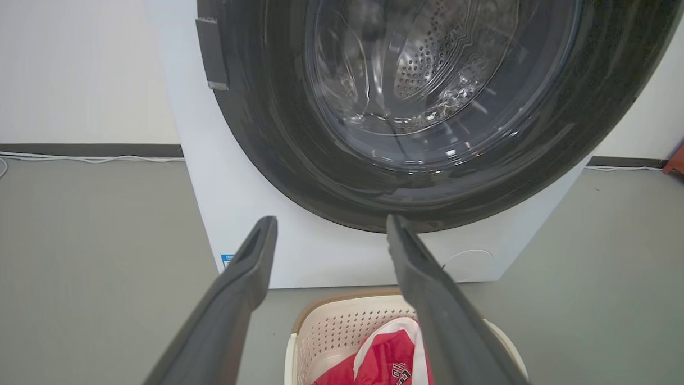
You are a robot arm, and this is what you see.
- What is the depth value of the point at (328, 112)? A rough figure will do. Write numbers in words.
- Three hundred thirty-four millimetres.
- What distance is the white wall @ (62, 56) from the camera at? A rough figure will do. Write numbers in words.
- Seven hundred four millimetres.
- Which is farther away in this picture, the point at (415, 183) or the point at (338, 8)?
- The point at (415, 183).
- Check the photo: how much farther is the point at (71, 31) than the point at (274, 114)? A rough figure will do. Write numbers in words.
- Three hundred sixty-seven millimetres.
